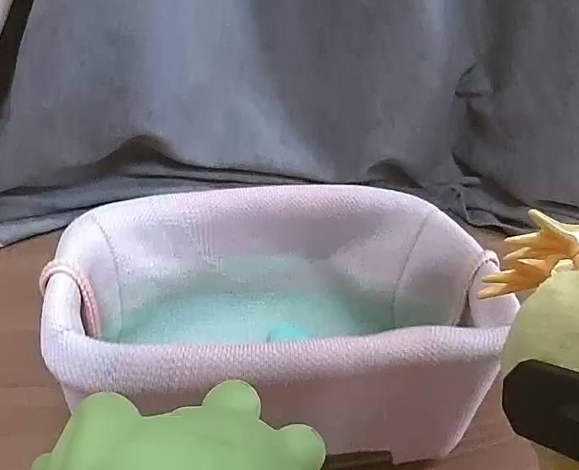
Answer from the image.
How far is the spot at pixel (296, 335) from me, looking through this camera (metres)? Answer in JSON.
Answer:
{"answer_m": 0.339}
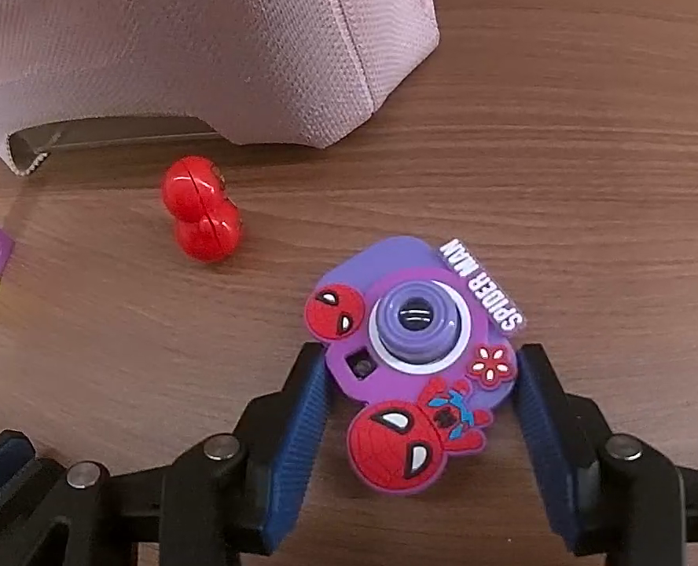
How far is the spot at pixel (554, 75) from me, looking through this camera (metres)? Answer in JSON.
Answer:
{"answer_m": 0.171}
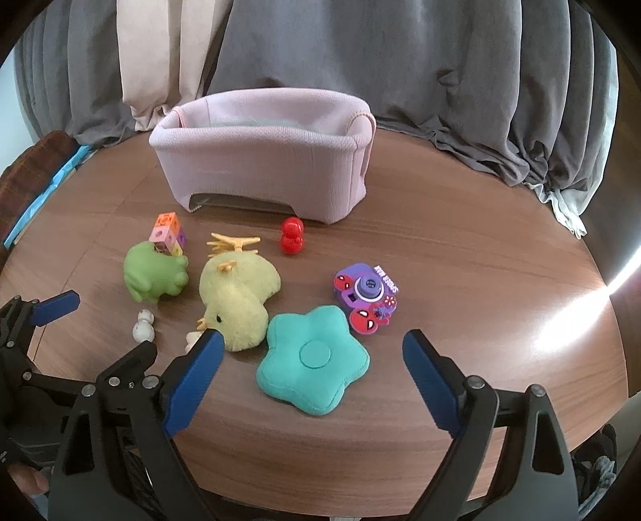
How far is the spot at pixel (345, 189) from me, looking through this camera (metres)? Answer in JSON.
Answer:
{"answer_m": 0.225}
